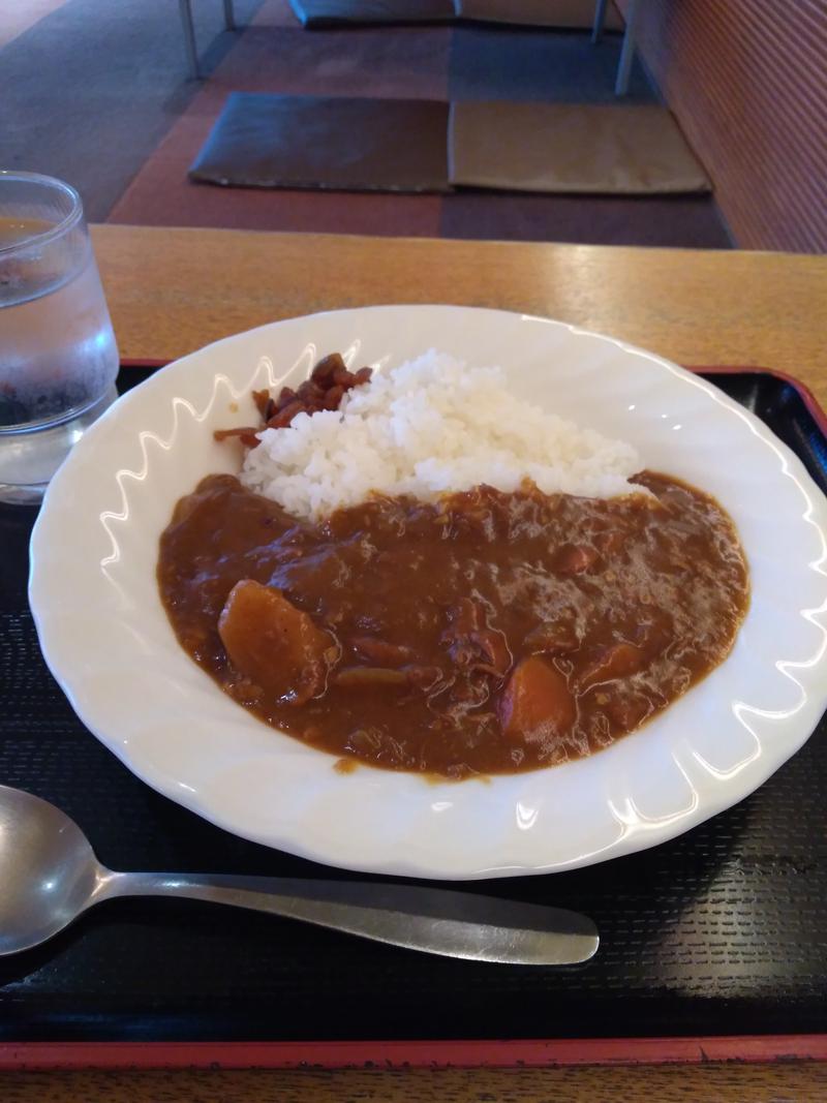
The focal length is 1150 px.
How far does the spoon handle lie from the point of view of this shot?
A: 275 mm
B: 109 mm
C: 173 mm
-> A: 275 mm
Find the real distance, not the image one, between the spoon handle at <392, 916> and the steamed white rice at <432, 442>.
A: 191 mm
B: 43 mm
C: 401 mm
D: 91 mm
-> A: 191 mm
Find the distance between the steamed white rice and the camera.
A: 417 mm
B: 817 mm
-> A: 417 mm
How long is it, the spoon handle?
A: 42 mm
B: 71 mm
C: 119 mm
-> C: 119 mm
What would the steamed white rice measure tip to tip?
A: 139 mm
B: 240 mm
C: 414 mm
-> A: 139 mm
